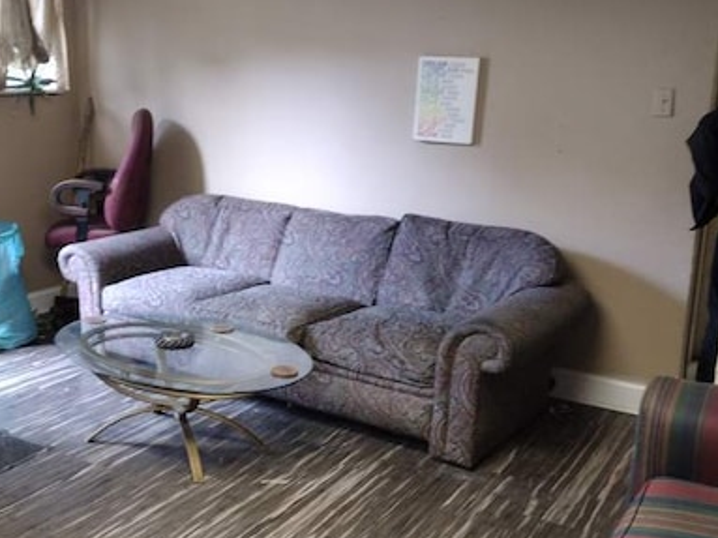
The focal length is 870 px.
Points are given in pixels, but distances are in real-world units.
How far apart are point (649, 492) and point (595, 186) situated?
1930 mm

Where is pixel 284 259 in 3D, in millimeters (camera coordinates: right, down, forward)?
(-390, -48, 4504)

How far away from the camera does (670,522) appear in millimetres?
2177

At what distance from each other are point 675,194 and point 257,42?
2259mm

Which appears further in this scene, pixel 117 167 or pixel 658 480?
pixel 117 167

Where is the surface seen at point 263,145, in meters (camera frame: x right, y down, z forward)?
(-0.53, -0.69, 4.83)

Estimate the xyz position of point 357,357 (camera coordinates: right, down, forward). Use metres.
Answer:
(-0.01, 0.37, 3.64)

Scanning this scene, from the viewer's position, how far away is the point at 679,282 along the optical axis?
3.93 meters

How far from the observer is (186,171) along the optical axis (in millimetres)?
5112

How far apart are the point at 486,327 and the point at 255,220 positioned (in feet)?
5.66

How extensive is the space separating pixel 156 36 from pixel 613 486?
3.44 m

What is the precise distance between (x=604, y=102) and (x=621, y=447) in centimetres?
148

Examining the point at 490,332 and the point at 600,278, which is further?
the point at 600,278

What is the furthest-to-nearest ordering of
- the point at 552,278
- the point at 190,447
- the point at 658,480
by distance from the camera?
the point at 552,278, the point at 190,447, the point at 658,480

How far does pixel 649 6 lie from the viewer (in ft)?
12.4

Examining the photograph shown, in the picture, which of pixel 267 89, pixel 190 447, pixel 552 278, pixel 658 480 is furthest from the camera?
pixel 267 89

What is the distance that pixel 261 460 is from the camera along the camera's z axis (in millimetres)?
3452

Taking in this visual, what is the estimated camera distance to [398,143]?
4.42 m

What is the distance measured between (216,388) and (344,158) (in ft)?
6.17

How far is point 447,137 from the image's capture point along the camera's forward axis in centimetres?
425

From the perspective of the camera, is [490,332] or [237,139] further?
[237,139]

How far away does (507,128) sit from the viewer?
4152 millimetres

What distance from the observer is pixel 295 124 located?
469 cm
